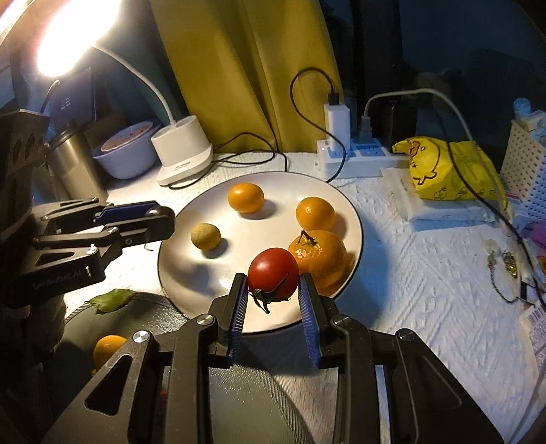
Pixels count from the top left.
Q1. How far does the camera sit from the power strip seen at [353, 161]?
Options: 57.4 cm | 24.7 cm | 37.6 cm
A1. 24.7 cm

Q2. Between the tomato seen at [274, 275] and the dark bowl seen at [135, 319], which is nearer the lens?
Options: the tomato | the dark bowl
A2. the tomato

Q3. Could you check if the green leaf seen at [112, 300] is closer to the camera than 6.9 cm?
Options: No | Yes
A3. No

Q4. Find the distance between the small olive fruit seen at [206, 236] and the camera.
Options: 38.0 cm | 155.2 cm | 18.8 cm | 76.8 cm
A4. 18.8 cm

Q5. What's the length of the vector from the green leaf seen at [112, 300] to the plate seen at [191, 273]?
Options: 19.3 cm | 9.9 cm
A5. 9.9 cm

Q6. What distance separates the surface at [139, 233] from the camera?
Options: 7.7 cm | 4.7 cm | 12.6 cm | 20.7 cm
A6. 12.6 cm

